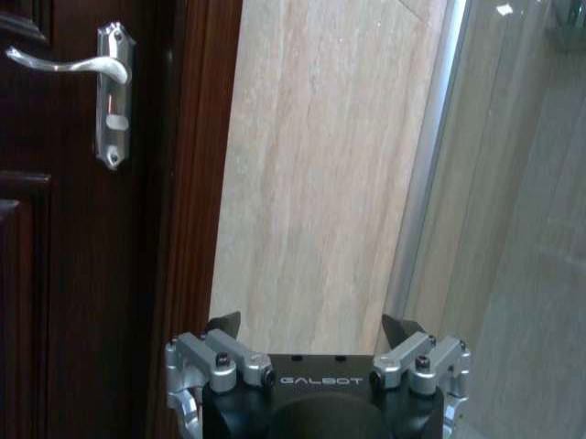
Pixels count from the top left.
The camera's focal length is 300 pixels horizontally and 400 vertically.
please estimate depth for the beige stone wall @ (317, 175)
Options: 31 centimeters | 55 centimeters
55 centimeters
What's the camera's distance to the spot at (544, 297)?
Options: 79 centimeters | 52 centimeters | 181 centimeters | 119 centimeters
119 centimeters
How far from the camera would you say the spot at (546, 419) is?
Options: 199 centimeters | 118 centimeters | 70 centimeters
118 centimeters
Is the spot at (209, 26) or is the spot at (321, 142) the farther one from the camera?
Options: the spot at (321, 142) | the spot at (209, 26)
the spot at (321, 142)
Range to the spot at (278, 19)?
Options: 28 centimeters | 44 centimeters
44 centimeters
